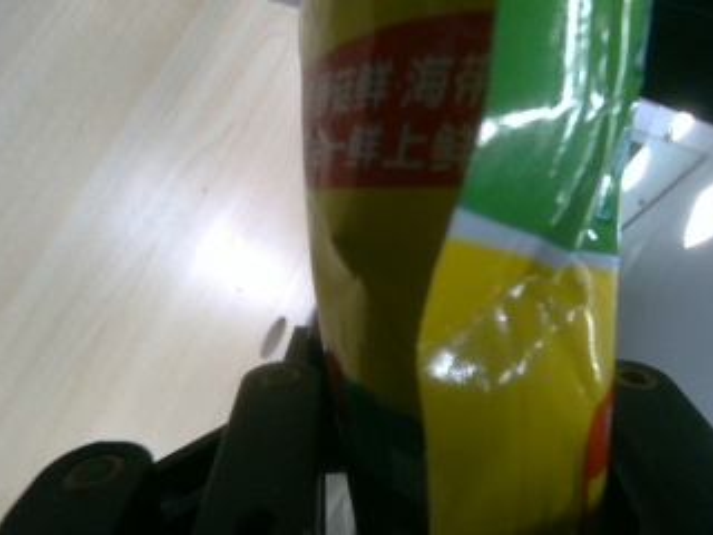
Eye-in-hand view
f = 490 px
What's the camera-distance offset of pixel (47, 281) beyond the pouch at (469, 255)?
169 mm
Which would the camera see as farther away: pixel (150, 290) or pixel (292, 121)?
pixel (292, 121)
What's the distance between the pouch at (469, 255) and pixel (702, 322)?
2814 mm
